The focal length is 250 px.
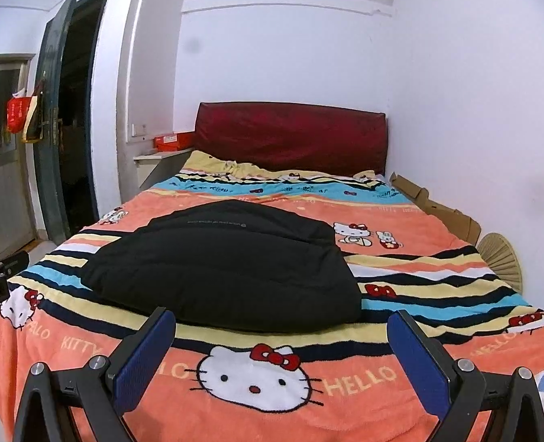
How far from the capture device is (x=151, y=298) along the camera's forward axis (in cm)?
36.2

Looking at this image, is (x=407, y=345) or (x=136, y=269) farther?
(x=136, y=269)

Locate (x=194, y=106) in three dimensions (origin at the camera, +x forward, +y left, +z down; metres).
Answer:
(1.881, 0.656, -0.977)

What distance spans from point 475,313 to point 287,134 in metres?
1.624

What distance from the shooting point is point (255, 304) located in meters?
0.361

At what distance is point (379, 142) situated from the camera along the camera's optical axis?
171.4 centimetres

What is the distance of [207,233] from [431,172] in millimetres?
1182

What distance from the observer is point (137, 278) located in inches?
14.49

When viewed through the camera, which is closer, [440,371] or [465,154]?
[440,371]

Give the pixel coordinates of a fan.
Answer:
(502, 255)

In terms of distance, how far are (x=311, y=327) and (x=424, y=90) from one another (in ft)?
4.636

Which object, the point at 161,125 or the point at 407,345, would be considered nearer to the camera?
the point at 407,345

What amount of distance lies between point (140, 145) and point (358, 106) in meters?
1.675

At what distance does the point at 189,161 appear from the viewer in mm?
1776

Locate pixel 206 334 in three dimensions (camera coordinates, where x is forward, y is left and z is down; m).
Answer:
(0.369, 0.110, 0.184)

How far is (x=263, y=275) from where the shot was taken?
1.249 ft

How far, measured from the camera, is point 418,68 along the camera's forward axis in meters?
1.110

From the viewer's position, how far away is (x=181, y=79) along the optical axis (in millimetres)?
1801
